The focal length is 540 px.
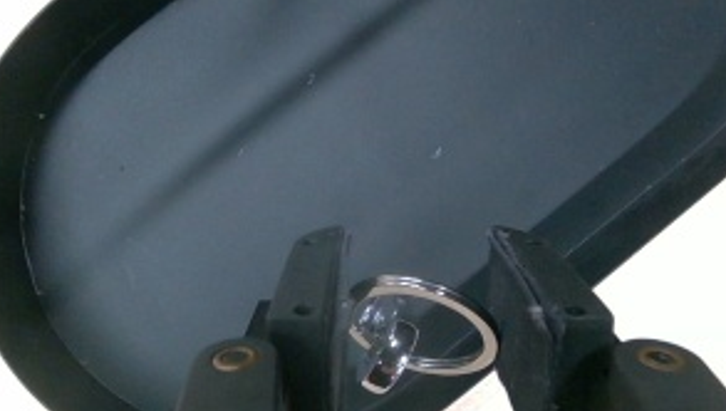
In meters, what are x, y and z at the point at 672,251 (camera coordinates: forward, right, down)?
(0.193, 0.113, 0.017)

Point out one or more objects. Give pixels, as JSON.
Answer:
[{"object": "silver key ring", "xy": [424, 333]}]

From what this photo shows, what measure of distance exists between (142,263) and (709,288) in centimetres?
20.0

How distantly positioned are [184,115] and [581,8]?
0.14 metres

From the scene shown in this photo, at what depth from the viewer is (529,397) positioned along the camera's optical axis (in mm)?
84

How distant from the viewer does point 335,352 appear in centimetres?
8.0

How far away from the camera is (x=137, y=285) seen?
0.17 metres

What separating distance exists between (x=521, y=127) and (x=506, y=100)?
0.035 feet

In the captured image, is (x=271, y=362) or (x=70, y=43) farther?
(x=70, y=43)

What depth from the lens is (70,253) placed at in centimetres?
16.9

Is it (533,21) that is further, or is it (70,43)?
(533,21)

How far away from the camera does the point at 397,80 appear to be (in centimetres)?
18.4

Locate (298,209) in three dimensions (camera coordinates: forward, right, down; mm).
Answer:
(178, -21, 1)

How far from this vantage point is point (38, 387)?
0.14 m

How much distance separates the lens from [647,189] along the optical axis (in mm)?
193

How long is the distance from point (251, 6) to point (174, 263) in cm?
8.7

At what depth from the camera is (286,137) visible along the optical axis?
0.18m

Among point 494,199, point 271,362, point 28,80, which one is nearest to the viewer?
point 271,362
